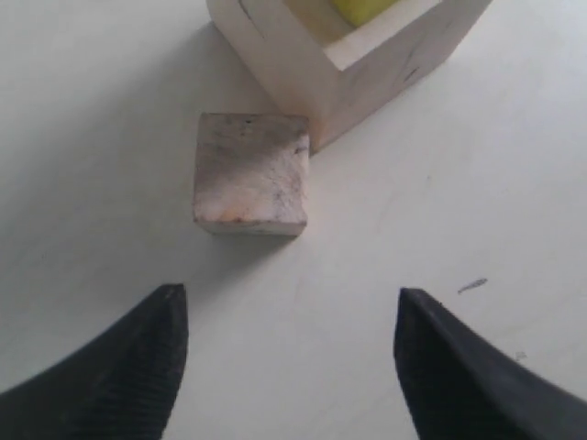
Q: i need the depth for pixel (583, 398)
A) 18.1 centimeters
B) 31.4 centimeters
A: A
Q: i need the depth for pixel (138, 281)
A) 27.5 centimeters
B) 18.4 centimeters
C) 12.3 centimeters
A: B
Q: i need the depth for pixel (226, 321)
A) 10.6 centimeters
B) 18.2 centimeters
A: B
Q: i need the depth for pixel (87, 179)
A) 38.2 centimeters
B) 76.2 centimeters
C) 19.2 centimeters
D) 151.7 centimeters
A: C
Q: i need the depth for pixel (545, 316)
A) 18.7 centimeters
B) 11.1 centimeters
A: A
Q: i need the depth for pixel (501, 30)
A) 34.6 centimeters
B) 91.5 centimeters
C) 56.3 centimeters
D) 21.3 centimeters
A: D
